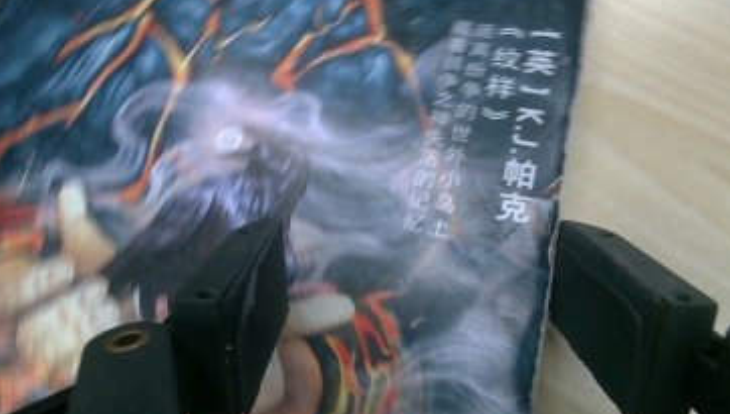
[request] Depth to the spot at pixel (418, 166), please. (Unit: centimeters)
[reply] 9.5 centimeters
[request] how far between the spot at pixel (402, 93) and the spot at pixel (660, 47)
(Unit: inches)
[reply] 3.3 inches
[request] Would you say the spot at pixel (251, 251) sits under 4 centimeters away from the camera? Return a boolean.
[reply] False
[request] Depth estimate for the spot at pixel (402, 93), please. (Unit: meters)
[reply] 0.101 meters
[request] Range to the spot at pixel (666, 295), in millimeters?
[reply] 62 millimeters
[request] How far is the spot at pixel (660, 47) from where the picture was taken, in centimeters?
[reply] 12.6 centimeters
